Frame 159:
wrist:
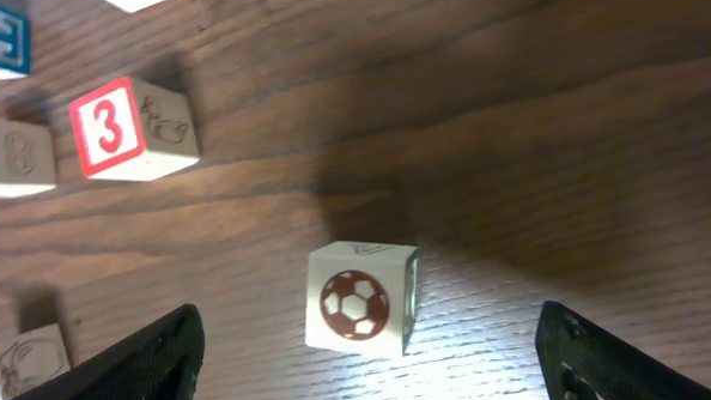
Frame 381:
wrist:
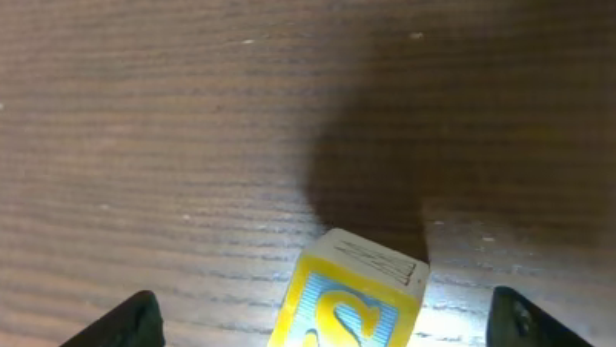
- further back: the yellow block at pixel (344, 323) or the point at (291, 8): The point at (291, 8).
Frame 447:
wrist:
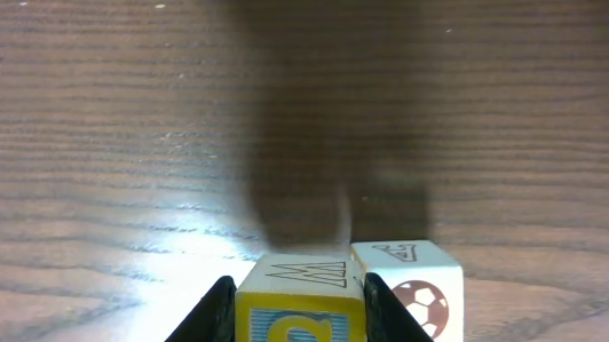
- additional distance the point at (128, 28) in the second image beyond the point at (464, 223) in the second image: 0.03 m.
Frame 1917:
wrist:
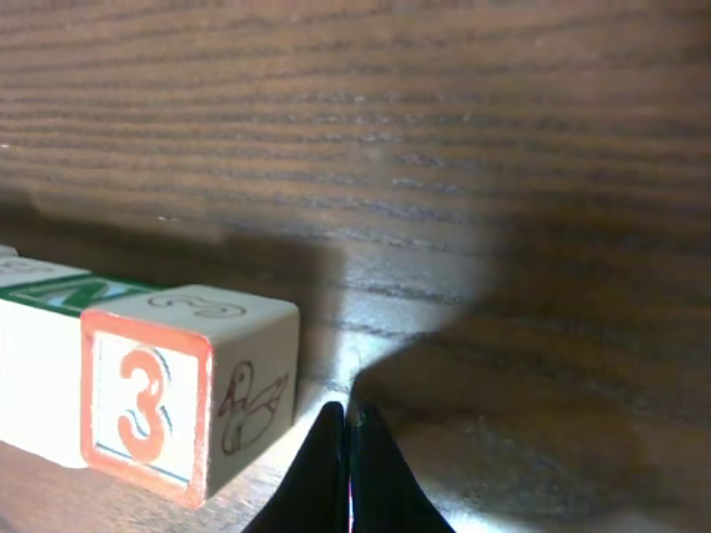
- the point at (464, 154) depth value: 0.09 m.
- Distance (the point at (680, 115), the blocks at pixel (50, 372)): 0.12 m.
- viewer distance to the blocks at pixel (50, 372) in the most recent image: 0.09 m.
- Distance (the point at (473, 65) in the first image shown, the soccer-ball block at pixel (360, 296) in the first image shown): 0.09 m.
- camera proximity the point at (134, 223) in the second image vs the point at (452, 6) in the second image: The point at (452, 6) in the second image.
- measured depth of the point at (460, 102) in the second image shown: 0.13 m.
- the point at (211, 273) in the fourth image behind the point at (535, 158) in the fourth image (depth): 0.03 m.
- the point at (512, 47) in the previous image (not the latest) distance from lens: 0.14 m.
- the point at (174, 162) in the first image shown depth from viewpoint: 0.16 m.
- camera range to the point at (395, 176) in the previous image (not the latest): 0.14 m.
